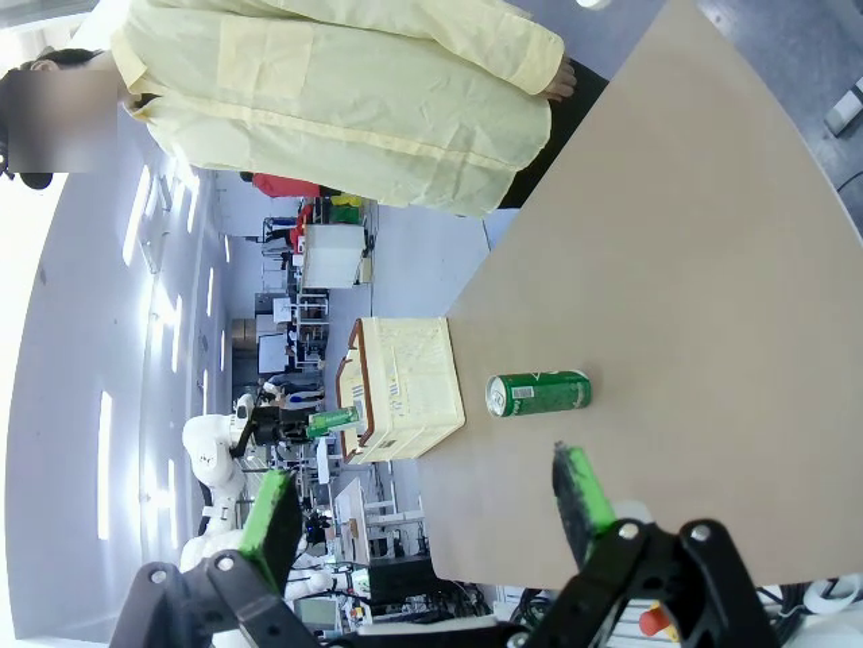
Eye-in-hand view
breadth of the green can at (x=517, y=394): 4.8 cm
